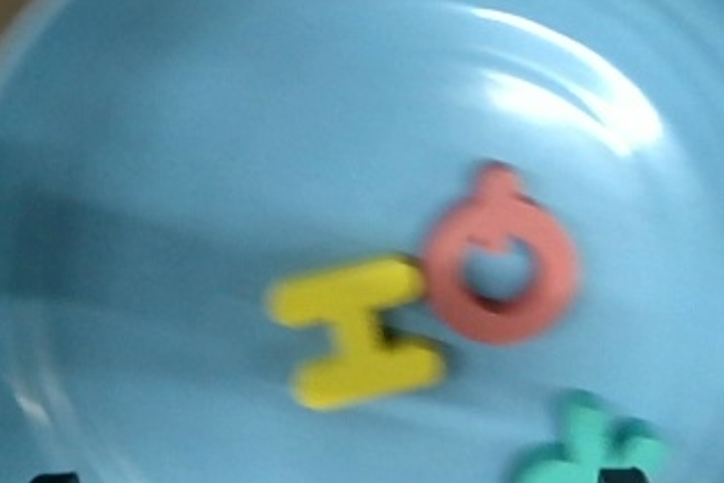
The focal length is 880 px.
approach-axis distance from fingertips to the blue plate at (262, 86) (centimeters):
2.7
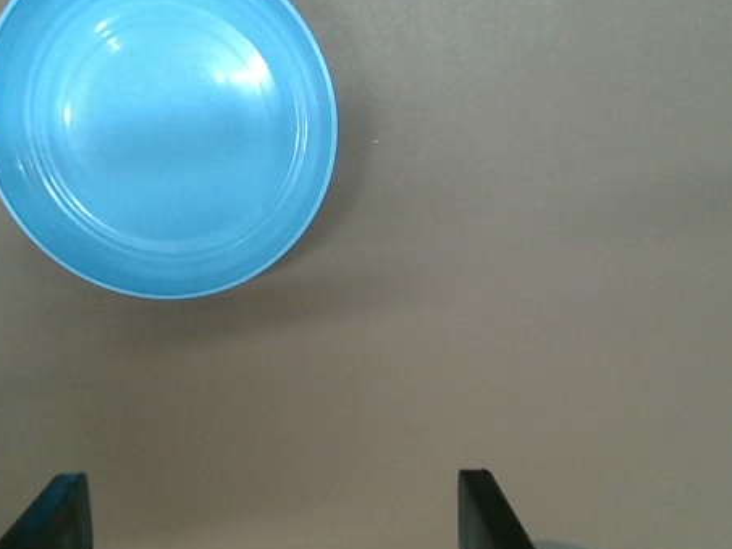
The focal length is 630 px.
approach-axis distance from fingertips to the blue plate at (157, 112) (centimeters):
21.2
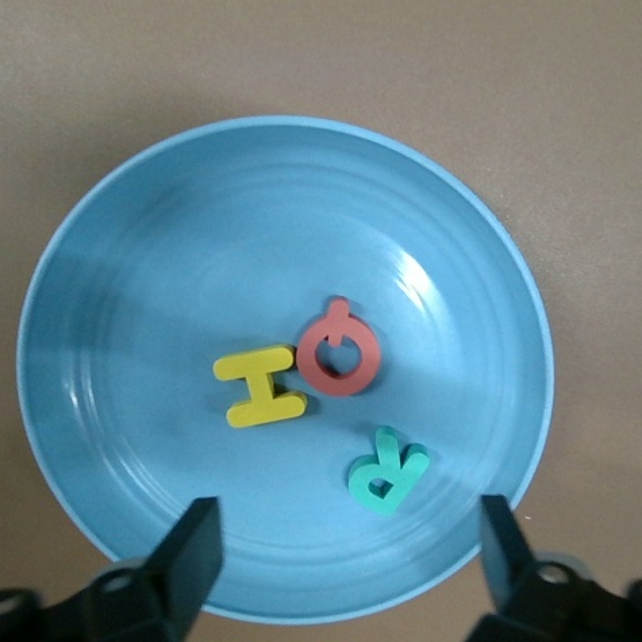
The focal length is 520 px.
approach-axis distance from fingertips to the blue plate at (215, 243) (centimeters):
4.8
